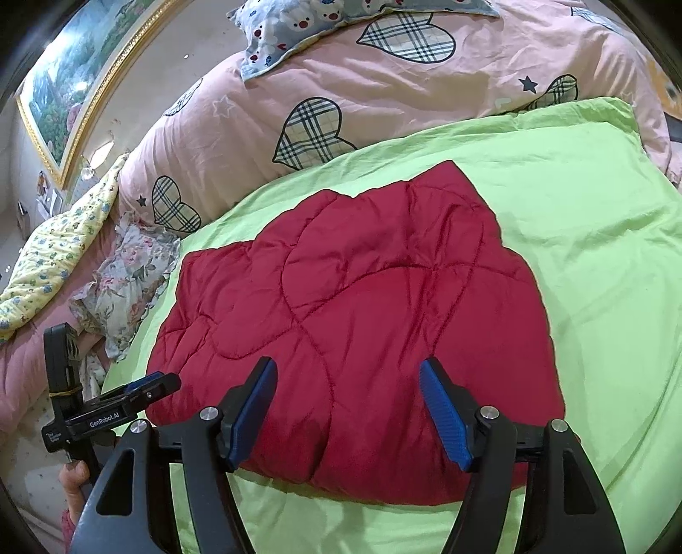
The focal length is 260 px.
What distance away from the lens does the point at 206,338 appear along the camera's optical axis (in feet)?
0.79

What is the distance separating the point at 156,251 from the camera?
0.61 meters

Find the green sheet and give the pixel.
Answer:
(597, 277)

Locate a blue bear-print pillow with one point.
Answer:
[320, 25]

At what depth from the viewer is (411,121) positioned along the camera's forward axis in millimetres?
418

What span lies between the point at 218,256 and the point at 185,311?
93mm

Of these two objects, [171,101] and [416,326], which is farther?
[171,101]

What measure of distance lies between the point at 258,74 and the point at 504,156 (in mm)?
476

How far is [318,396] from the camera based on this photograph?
15.1cm

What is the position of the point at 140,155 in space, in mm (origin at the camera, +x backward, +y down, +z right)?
(-501, -380, -582)

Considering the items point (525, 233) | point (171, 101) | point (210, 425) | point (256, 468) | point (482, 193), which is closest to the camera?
point (210, 425)

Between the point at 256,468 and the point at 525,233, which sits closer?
the point at 256,468

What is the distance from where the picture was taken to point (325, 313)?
0.19 metres

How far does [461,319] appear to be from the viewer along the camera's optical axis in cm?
14.7

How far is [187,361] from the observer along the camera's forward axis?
9.07 inches

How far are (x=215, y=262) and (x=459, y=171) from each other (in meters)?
0.33

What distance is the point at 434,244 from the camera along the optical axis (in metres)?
0.20

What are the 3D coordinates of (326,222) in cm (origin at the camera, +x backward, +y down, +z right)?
(-25.3, -6.5, -1.7)

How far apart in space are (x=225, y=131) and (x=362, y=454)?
1.964 feet
